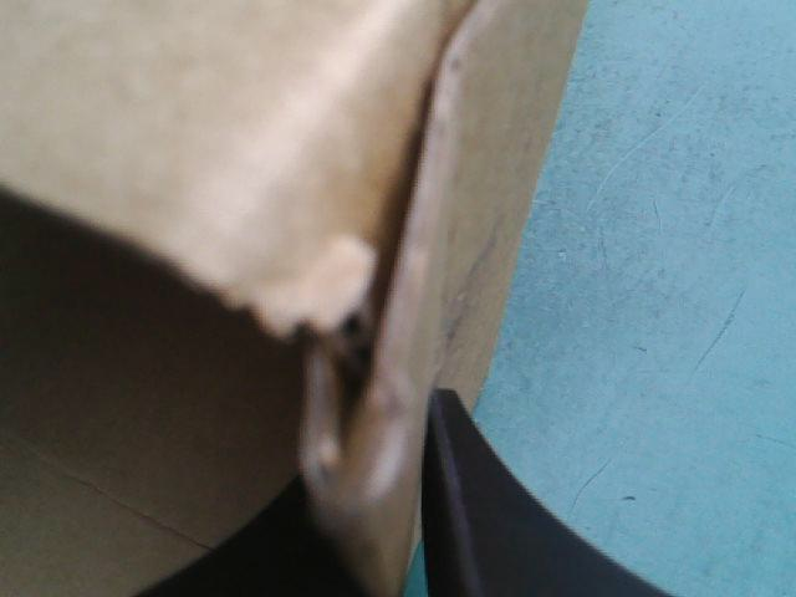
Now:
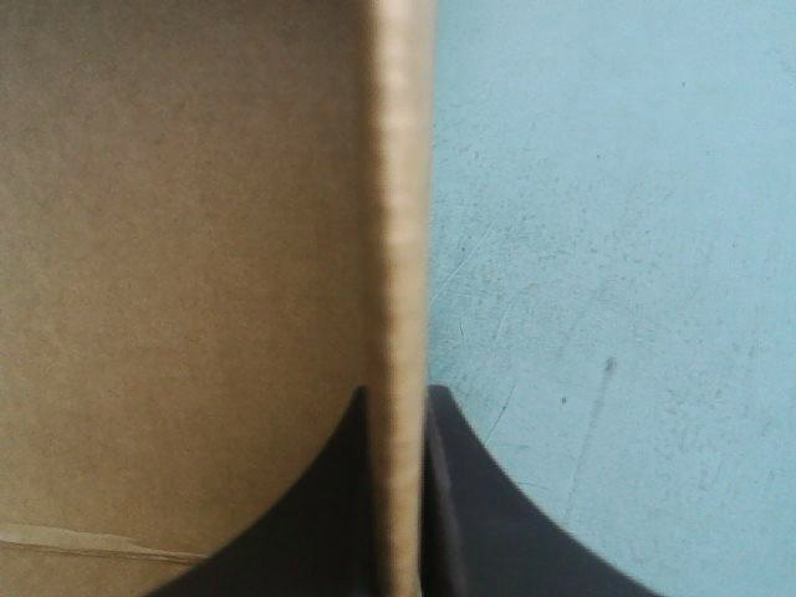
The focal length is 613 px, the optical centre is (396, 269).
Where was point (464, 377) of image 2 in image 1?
[661, 272]
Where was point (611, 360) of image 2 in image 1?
out of view
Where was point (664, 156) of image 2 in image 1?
out of view
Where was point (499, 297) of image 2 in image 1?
[713, 176]
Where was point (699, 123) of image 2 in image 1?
out of view
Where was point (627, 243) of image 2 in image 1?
out of view
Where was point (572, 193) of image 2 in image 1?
out of view
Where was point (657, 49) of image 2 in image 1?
out of view
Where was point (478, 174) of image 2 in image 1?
[677, 35]
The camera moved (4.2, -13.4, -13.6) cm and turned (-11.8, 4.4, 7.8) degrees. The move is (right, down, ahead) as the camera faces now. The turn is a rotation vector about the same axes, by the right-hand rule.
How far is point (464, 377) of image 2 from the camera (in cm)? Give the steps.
In image 1: (661, 272)
Lens distortion: small
With the camera's turn undone = (661, 272) rotated by (11.8, -4.4, -7.8) degrees = (602, 113)
Shift in y = 113 - 377 = -264 px
Pixels from centre = 113 - 269 = -156 px
Depth = (focal length * move down - pixels from centre * move ahead) / shift = (613 * (-13.4) - (-156) * (-13.6)) / (-264) = (-8214.2 - 2121.6) / (-264) = -10335.8 / (-264) = 39.2 cm
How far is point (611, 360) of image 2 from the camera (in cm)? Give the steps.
In image 1: out of view, so can't triangulate
Estimated depth ~ 39.4 cm
